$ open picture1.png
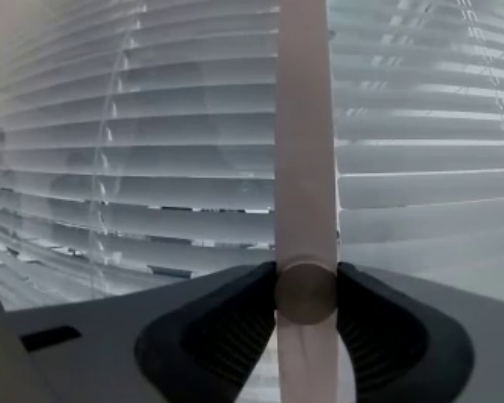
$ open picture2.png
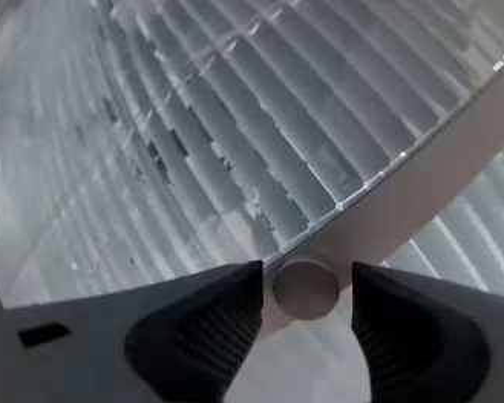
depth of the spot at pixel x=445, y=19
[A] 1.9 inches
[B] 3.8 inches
B
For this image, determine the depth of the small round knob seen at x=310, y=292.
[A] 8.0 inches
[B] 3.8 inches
B
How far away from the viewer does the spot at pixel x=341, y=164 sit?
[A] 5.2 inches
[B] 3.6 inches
A
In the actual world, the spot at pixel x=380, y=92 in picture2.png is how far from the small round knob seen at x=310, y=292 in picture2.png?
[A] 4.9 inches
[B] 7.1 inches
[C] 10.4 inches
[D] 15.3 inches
A
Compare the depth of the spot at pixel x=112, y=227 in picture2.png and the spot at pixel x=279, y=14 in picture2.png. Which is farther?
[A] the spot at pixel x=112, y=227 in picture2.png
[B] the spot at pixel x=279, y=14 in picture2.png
A
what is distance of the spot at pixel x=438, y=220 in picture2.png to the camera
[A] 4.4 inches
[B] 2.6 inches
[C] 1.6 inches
A
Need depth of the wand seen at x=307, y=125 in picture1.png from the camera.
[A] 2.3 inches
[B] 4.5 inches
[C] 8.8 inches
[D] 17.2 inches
B
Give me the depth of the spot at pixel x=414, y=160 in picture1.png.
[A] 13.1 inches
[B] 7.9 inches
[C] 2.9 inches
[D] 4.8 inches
D
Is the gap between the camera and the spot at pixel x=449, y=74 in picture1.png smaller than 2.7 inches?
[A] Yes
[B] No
B
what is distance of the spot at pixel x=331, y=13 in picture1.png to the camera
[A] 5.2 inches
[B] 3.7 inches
A
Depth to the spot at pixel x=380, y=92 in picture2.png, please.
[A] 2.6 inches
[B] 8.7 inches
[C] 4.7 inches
C
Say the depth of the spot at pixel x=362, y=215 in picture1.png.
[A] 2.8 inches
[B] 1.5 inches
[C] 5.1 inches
C
